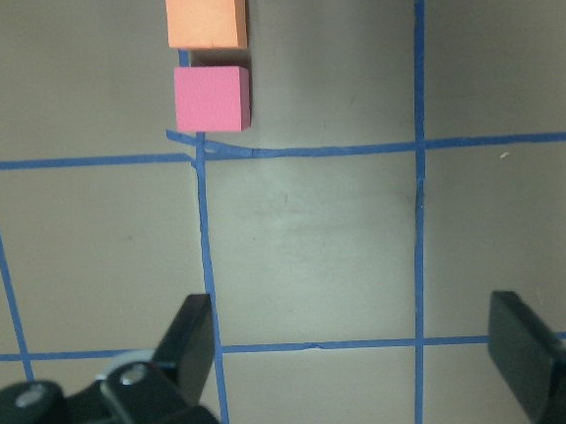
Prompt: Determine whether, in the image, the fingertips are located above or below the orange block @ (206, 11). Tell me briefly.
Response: In the image, the fingertips are below the orange block @ (206, 11).

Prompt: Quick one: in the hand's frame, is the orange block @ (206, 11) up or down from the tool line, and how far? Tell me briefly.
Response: Go 5.4 inches up.

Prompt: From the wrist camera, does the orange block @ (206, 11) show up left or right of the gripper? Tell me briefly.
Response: Going by the photo, left.

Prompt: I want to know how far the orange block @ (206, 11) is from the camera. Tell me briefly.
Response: 15.8 inches.

